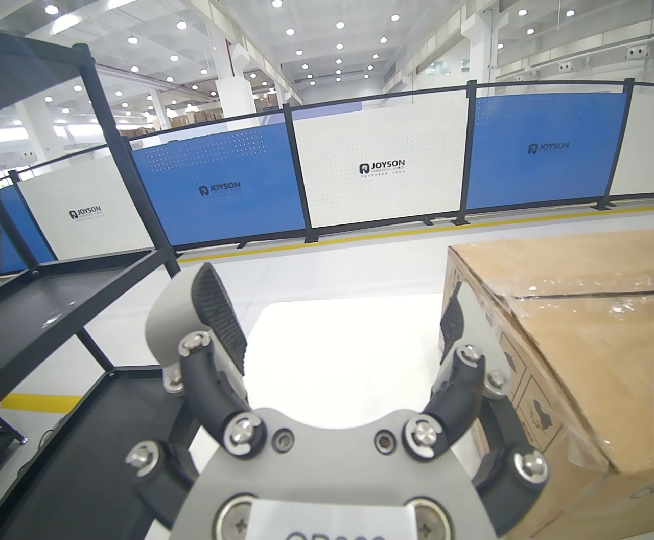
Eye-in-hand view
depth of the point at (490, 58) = 14 ft
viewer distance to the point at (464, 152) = 7 ft
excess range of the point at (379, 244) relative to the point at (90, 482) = 6 ft
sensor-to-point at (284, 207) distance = 7 ft
